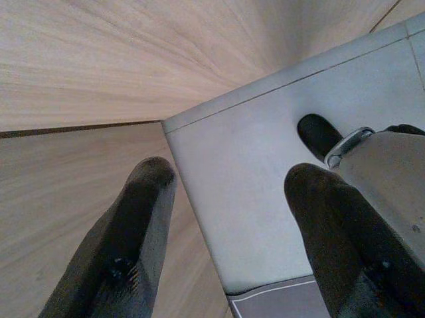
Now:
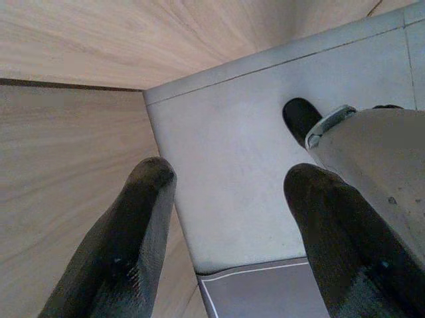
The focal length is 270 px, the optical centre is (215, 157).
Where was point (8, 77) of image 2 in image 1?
[49, 127]
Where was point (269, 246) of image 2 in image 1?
[297, 262]
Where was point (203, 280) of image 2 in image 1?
[233, 300]
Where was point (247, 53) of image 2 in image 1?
[257, 77]
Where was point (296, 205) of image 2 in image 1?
on the gripper
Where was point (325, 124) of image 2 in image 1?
[345, 146]
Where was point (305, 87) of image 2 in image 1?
[317, 103]
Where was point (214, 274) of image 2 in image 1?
[244, 294]
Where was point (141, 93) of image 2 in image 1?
[159, 123]
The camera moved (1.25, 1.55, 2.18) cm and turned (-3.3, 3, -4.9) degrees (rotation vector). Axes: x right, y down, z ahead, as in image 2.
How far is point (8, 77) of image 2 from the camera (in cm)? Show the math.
In image 1: (49, 127)
Lens distortion: small
With the camera's turn undone = (49, 127) rotated by (3.3, -3, 4.9) degrees = (31, 94)
Disparity in x = 31 - 8 = 23 px
Pixels from centre = 31 - 215 = -184 px
Depth = (focal length * move right - pixels from centre * move ahead) / disparity = (270 * 1.25 - (-184) * 2.18) / 23 = (337.5 - (-401.12)) / 23 = 738.62 / 23 = 32.1 cm
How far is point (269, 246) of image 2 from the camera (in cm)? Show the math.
In image 1: (297, 262)
Lens distortion: small
With the camera's turn undone = (297, 262) rotated by (3.3, -3, 4.9) degrees = (272, 249)
Disparity in x = 272 - 269 = 3 px, too small to triangulate
Depth by eye ≈ 68.3 cm
